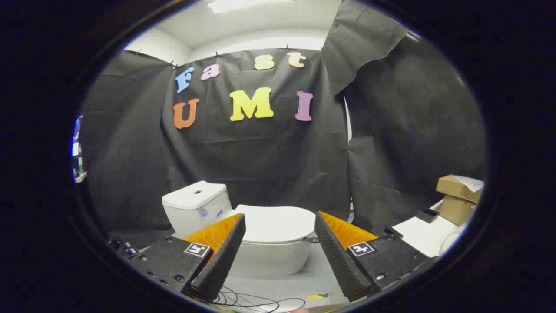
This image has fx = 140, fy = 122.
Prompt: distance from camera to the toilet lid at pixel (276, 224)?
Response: The camera is 58.5 centimetres from the toilet lid at pixel (276, 224).

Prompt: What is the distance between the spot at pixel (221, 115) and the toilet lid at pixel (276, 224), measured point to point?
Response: I get 115.2 centimetres.

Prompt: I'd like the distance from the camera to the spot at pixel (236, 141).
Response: Close to 122.1 centimetres.

